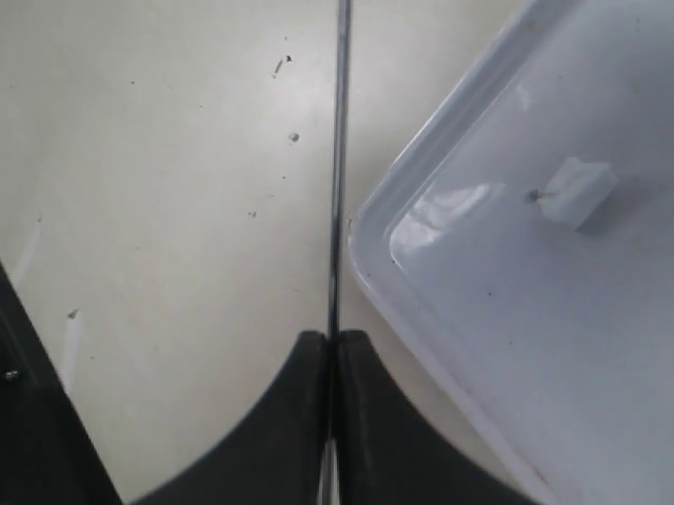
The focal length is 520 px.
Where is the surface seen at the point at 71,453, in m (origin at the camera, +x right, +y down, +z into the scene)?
(-0.196, 0.166, 0.388)

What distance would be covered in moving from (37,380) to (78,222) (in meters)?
0.127

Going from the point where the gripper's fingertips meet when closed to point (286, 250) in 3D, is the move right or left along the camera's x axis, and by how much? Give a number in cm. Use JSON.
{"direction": "left", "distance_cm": 2.7}

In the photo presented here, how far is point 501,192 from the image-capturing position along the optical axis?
0.228 m

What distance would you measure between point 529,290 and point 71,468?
357 millimetres

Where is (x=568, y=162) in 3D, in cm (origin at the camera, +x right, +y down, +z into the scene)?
(9.2, -2.7, 20.6)

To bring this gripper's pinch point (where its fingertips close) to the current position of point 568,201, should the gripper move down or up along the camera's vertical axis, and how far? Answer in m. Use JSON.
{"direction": "up", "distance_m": 0.043}

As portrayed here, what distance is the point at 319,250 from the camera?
284 mm

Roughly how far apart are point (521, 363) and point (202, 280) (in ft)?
0.667

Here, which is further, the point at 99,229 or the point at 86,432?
the point at 99,229

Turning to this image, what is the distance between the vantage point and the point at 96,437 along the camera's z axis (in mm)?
378

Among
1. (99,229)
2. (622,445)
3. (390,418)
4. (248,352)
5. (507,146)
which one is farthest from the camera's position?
(99,229)

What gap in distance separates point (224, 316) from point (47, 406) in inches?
7.42

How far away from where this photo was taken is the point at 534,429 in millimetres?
208

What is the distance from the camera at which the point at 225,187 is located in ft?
1.095

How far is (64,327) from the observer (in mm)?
420

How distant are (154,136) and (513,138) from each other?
26.5 cm

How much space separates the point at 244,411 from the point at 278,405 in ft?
0.766

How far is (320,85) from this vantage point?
0.981 feet

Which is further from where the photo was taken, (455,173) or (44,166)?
(44,166)

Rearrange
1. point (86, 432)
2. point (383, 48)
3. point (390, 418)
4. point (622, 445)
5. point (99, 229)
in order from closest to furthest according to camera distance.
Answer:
point (390, 418)
point (622, 445)
point (383, 48)
point (86, 432)
point (99, 229)

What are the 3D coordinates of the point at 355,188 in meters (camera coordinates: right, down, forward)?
(0.011, -0.022, 0.276)

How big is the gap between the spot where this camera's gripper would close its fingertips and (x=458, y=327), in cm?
12.5

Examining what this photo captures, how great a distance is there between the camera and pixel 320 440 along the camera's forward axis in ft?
0.269

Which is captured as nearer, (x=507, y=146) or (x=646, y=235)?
(x=646, y=235)

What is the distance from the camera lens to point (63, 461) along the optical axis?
15.38 inches

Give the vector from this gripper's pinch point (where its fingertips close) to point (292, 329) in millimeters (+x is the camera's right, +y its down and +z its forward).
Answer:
(-23, 23, 168)
